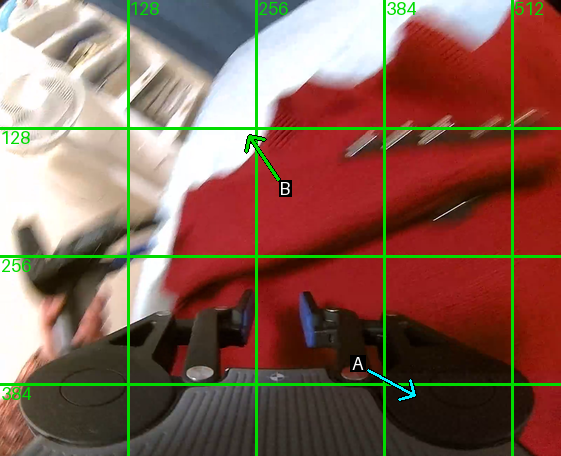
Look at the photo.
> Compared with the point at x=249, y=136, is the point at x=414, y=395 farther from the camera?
no
